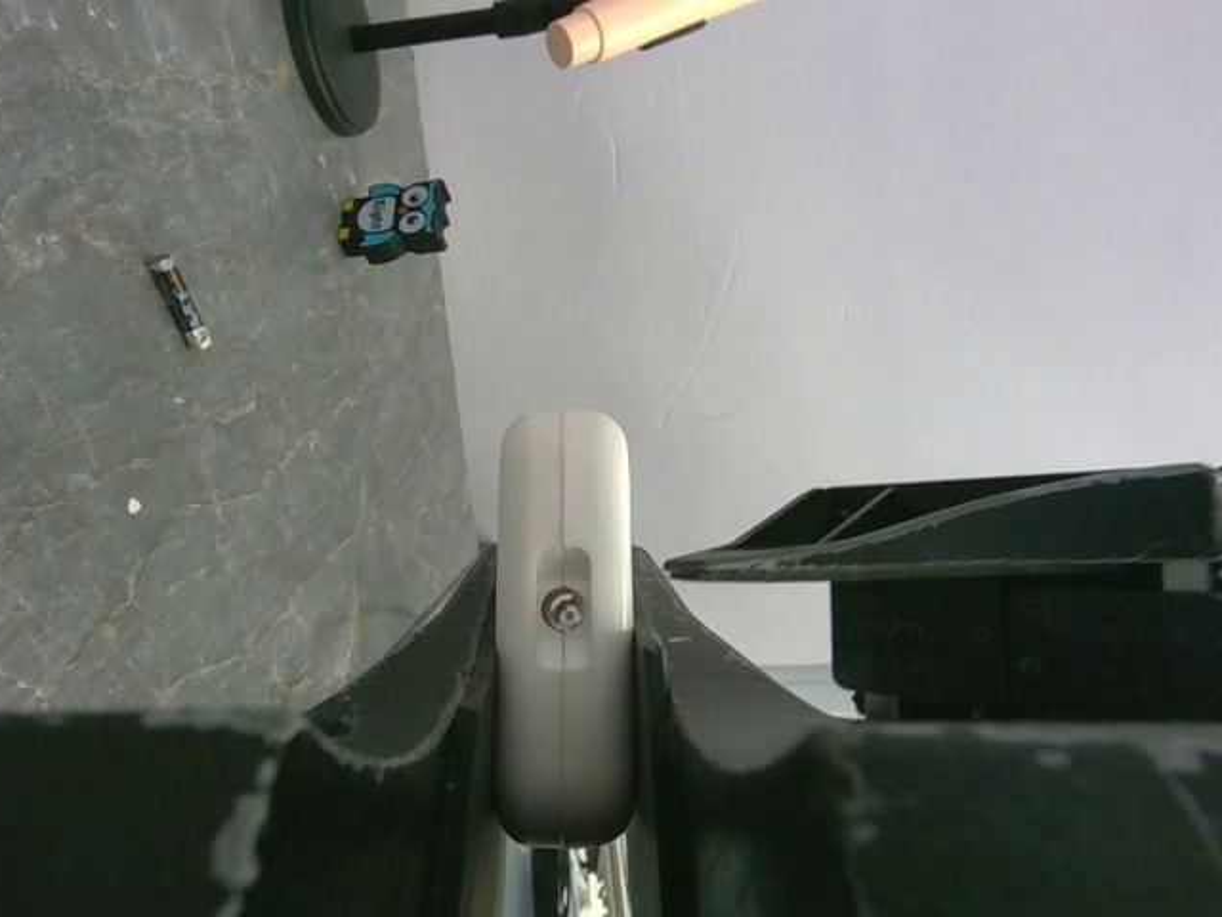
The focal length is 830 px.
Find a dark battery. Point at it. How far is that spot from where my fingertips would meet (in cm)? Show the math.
Where the fingertips would meet: pixel (567, 567), depth ≈ 14.9 cm
Dark battery: pixel (165, 272), depth ≈ 34.3 cm
Forward = object depth - fingertip depth = 34.3 - 14.9 = 19.4 cm
Right of the fingertips ≈ -17.2 cm
Down from the fingertips ≈ -9.8 cm
Distance = √(forward² + right² + down²) = √(19.4² + (-17.2)² + (-9.8)²) = 27.7 cm
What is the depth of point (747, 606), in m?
0.835
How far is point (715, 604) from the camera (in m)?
0.839
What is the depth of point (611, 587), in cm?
9.6
